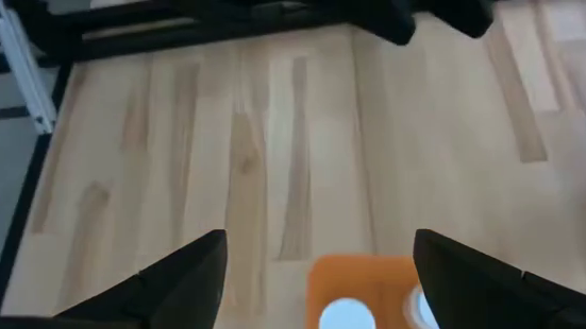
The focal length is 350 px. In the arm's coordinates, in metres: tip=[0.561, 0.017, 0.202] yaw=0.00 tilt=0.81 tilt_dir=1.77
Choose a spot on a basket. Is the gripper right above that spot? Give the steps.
Basket: pixel (368, 277)
Going straight down, the gripper lands at: (354, 300)
Gap right in the image ≈ 0.010 m
Gap up in the image ≈ 0.027 m
Image right, in the arm's axes = (cos(yaw), sin(yaw)) = (cos(0.00), sin(0.00)) = (1.000, 0.000)
Image up, in the arm's axes = (-sin(yaw), cos(yaw)) = (0.000, 1.000)
Move = gap right × image right + gap up × image up = 0.010 × (1.000, 0.000) + 0.027 × (0.000, 1.000) = (0.010, 0.027) m
Target = tip + move = (0.561, 0.017) + (0.010, 0.027) = (0.571, 0.044) m
Distance to move = √(0.010² + 0.027²) = 0.029 m
Lined up (within 0.02 m)? 0.029 ≥ 0.02, so no
